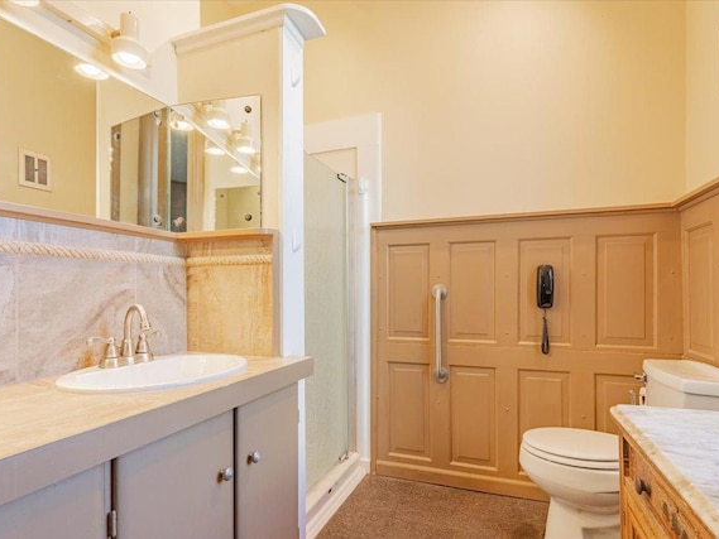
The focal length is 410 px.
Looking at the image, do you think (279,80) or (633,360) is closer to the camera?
(279,80)

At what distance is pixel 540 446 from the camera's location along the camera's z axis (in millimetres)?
1654

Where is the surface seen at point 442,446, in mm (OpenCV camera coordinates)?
(458, 975, 2277)

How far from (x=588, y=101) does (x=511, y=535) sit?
6.95ft

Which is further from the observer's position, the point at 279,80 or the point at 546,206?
the point at 546,206

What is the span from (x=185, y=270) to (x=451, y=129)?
64.8 inches

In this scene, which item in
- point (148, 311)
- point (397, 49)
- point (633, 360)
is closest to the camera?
point (148, 311)

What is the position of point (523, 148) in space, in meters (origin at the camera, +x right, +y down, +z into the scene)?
(0.88, -0.65, 2.24)

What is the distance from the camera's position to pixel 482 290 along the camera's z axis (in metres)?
2.24

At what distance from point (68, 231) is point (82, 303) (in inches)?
8.3

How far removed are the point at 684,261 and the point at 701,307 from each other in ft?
0.84

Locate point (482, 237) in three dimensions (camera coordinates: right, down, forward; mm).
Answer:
(664, -172, 2249)

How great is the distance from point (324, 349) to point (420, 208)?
98 centimetres

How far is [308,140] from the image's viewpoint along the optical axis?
2588 millimetres

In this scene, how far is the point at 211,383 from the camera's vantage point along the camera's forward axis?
102 cm

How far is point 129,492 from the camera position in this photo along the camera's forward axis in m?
0.77

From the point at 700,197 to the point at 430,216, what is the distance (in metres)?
1.19

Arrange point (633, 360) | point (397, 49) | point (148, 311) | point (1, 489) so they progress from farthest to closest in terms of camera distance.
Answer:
point (397, 49)
point (633, 360)
point (148, 311)
point (1, 489)

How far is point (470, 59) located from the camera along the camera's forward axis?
7.64 feet

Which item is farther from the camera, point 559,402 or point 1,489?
point 559,402

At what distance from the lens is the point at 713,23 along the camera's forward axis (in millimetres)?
1748

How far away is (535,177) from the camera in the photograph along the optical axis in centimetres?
222

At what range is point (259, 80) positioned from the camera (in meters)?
1.55
